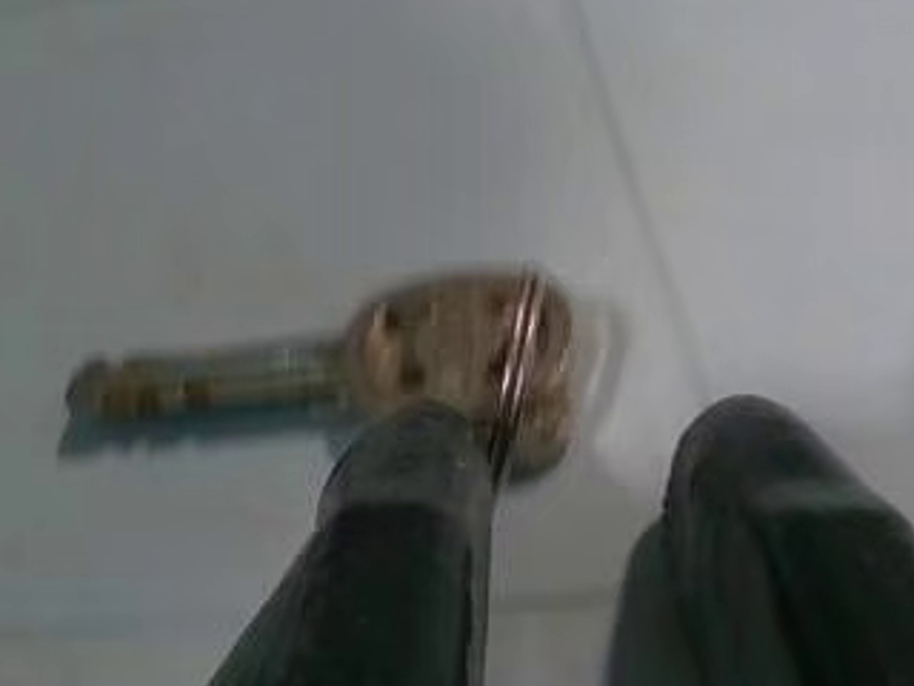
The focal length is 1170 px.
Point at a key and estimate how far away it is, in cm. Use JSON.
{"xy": [478, 344], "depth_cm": 12.3}
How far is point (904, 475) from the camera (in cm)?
10.4
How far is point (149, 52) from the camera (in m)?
0.167
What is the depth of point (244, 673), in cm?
6.9
